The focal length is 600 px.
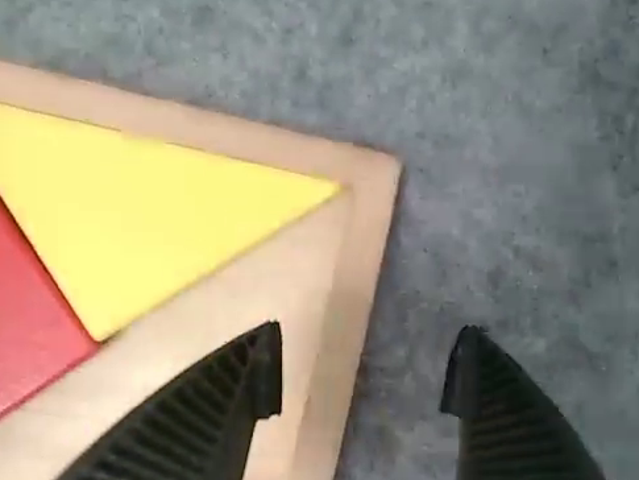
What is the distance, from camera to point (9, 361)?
0.151m

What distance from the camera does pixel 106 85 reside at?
0.153m

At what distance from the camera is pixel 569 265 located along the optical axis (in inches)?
6.28

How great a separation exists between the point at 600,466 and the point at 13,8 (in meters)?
0.193

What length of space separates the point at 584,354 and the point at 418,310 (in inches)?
1.78

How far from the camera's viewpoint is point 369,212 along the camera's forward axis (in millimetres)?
150

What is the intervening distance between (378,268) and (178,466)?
0.077 meters

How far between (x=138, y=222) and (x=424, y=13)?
3.60 inches

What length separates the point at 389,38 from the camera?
15.7 cm

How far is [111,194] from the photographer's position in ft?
0.493

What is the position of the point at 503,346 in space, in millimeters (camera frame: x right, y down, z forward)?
(48, 28, 158)

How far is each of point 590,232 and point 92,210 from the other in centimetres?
12.9

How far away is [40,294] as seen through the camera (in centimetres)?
15.1

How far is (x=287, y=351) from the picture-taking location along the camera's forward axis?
15.4cm

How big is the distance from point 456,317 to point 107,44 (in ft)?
0.375

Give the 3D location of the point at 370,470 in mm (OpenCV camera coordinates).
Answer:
(13, 59, 155)

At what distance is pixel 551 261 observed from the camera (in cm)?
15.9

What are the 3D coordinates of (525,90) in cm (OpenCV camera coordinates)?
(5.4, -3.9, 15.9)
